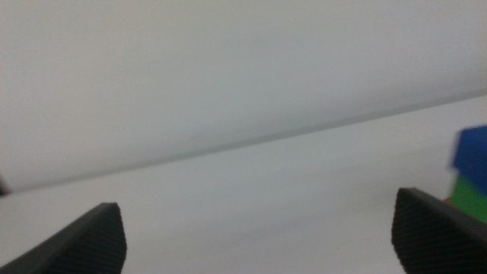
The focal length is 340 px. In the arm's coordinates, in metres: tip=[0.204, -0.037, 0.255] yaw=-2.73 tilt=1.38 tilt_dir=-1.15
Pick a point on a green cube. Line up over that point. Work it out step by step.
Green cube: at (471, 195)
Going straight down, the gripper lands: below the image
Error right in the image ~ 0.227 m
Error up in the image ~ 0.183 m
Image right, in the arm's axes = (cos(yaw), sin(yaw)) = (cos(-2.73), sin(-2.73)) = (-0.916, -0.400)
Image up, in the arm's axes = (-sin(yaw), cos(yaw)) = (0.400, -0.916)
Move = error right * image right + error up * image up = 0.227 * (-0.916, -0.400) + 0.183 * (0.400, -0.916) = (-0.135, -0.258) m
Target = tip + move = (0.204, -0.037) + (-0.135, -0.258) = (0.069, -0.295) m
Distance to move = sqrt((-0.135)**2 + (-0.258)**2) = 0.291 m
Lined up to begin with (within 0.02 m)? 0.291 >= 0.02, so no
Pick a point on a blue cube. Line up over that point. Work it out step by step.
Blue cube: at (474, 152)
Going straight down, the gripper lands: below the image
Error right in the image ~ 0.224 m
Error up in the image ~ 0.196 m
Image right, in the arm's axes = (cos(yaw), sin(yaw)) = (cos(-2.73), sin(-2.73)) = (-0.916, -0.400)
Image up, in the arm's axes = (-sin(yaw), cos(yaw)) = (0.400, -0.916)
Move = error right * image right + error up * image up = 0.224 * (-0.916, -0.400) + 0.196 * (0.400, -0.916) = (-0.127, -0.269) m
Target = tip + move = (0.204, -0.037) + (-0.127, -0.269) = (0.077, -0.306) m
Distance to move = sqrt((-0.127)**2 + (-0.269)**2) = 0.297 m
Lined up to begin with (within 0.02 m)? 0.297 >= 0.02, so no
